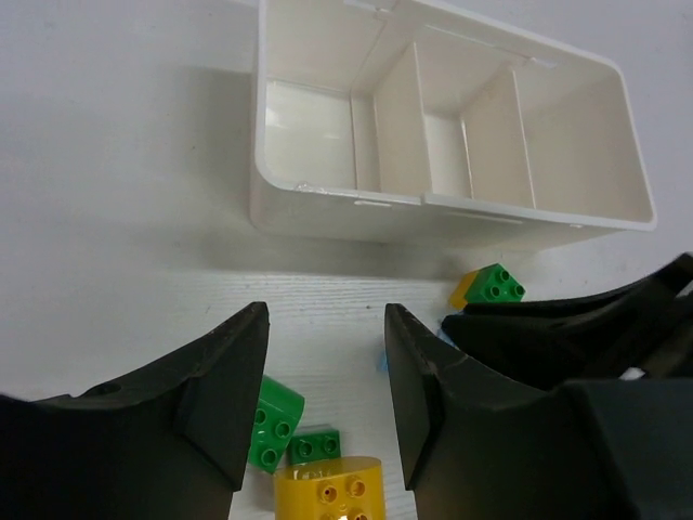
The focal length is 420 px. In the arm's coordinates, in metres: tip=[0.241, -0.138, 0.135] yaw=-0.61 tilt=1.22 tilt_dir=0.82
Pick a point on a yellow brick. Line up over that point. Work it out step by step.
Yellow brick: at (327, 489)
Where the gripper would land: (263, 350)
Gap right in the image ≈ 0.029 m
Gap up in the image ≈ -0.074 m
Image right, in the arm's axes = (cos(yaw), sin(yaw)) = (cos(-0.61), sin(-0.61)) = (0.820, -0.573)
Image up, in the arm's axes = (-sin(yaw), cos(yaw)) = (0.573, 0.820)
Move = gap right × image right + gap up × image up = 0.029 × (0.820, -0.573) + (-0.074) × (0.573, 0.820) = (-0.019, -0.077) m
Goal = tip + move = (0.241, -0.138) + (-0.019, -0.077) = (0.222, -0.215) m
Length of the move = √((-0.019)² + (-0.077)²) = 0.079 m
Lined up before moving (within 0.02 m)? 0.079 ≥ 0.02, so no
